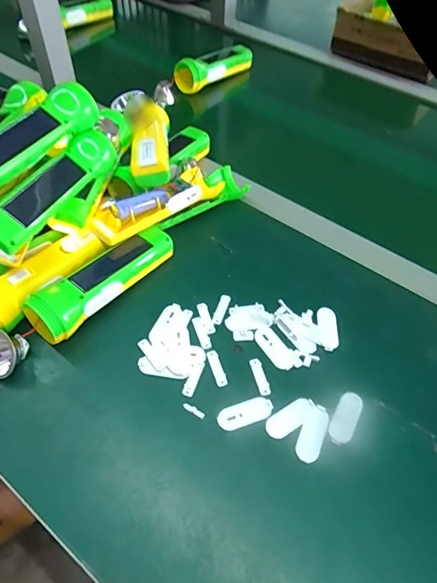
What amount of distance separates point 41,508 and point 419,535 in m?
0.29

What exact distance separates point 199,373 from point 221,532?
0.13m

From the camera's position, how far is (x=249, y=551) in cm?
30.7

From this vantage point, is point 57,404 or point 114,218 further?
point 114,218

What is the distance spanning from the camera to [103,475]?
33.2 centimetres

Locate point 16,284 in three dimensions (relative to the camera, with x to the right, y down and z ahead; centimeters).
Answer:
(-19.3, -0.7, 39.6)

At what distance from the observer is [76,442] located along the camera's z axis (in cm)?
34.8

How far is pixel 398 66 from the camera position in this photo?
856 millimetres

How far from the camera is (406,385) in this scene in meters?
0.40

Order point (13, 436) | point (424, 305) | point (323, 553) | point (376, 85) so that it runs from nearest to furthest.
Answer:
1. point (323, 553)
2. point (13, 436)
3. point (424, 305)
4. point (376, 85)

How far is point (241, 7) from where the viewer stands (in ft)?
3.99

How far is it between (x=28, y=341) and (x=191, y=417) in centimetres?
17.2

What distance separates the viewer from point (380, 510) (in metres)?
0.32

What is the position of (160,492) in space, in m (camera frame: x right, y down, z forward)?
(-0.046, 0.160, 0.328)

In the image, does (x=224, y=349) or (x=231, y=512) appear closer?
(x=231, y=512)

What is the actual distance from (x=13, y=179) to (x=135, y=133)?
16.7 cm

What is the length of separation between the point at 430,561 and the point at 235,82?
79.5 cm

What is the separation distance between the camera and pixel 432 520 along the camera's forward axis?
1.057ft

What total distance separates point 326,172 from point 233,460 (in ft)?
2.75

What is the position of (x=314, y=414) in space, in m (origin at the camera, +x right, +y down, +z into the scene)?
(0.086, 0.109, 0.368)

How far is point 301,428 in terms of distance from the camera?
14.23 inches

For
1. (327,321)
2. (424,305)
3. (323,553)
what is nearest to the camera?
(323,553)

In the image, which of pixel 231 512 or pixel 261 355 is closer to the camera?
pixel 231 512
